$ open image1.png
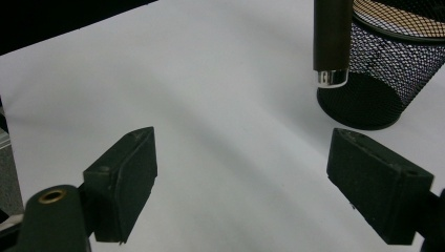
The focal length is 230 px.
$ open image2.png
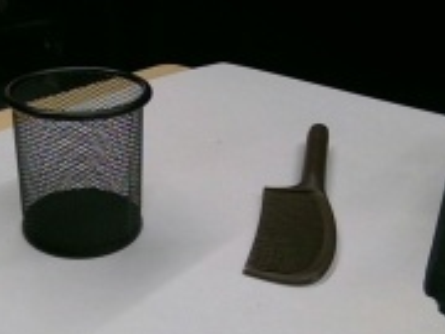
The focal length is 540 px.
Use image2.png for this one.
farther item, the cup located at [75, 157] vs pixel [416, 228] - pixel [416, 228]
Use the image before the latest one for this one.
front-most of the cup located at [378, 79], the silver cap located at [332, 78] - the silver cap
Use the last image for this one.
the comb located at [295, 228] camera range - 37.5 cm
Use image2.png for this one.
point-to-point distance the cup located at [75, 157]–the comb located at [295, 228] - 16.0 cm
